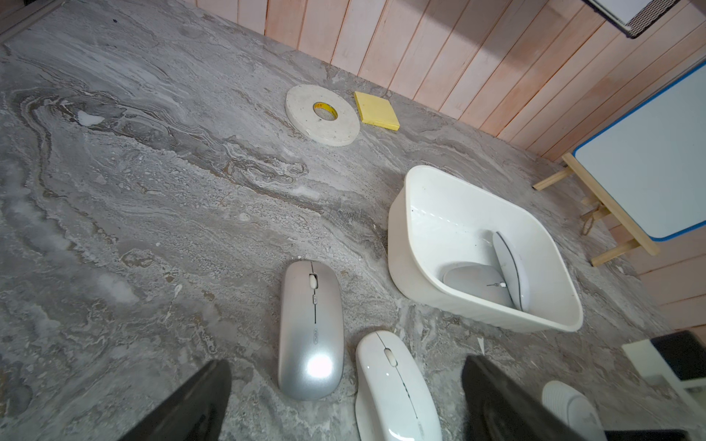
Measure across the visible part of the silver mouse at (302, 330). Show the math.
Actual size ≈ 5.2 cm
Opposite edges: (279, 329), (343, 332)
Size in the image = √((343 - 279)² + (332 - 329)²) = 64 px
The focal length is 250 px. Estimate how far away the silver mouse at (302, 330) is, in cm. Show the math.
Distance = focal length · actual size / size in the image = 250 · 5.2 / 64 = 20.3 cm
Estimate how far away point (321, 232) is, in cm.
28.3
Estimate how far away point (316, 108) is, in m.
0.39
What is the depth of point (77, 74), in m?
0.27
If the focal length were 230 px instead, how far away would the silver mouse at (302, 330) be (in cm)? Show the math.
Distance = focal length · actual size / size in the image = 230 · 5.2 / 64 = 18.7 cm
